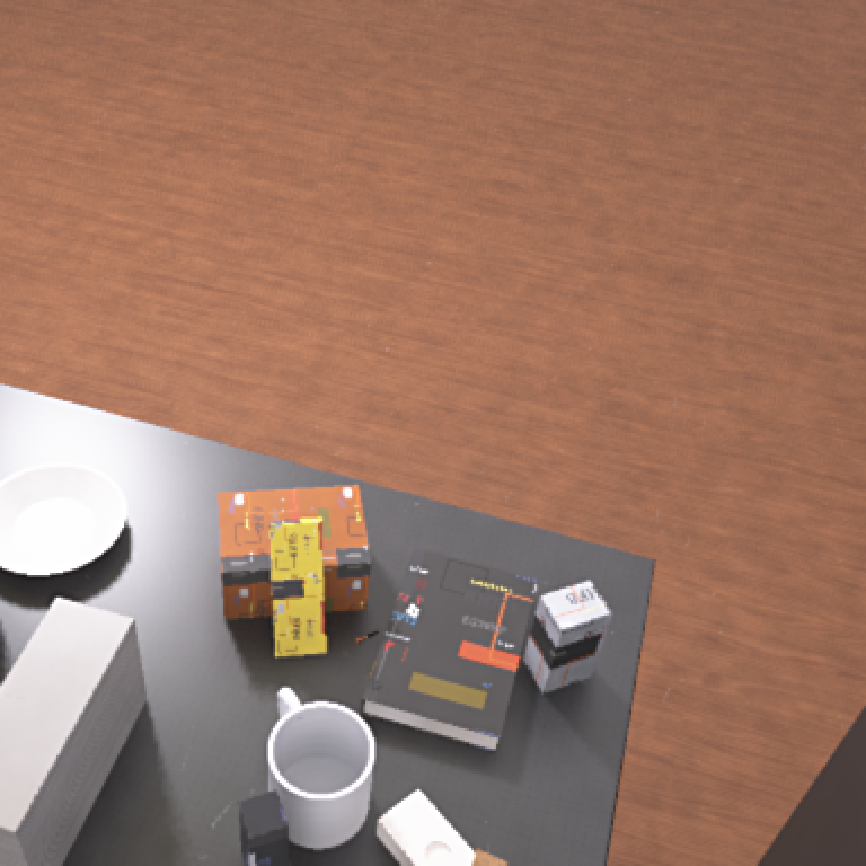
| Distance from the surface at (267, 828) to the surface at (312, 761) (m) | 0.127 |
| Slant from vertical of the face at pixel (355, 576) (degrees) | 1 |
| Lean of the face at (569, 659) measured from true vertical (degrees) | 0 |
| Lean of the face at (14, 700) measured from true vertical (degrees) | 90 |
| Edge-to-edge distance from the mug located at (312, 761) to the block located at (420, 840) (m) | 0.013 |
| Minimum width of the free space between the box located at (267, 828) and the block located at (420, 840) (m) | 0.075 |
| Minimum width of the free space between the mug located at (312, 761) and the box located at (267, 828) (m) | 0.006 |
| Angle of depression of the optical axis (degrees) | 44 |
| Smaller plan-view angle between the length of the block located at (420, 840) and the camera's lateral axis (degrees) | 49 |
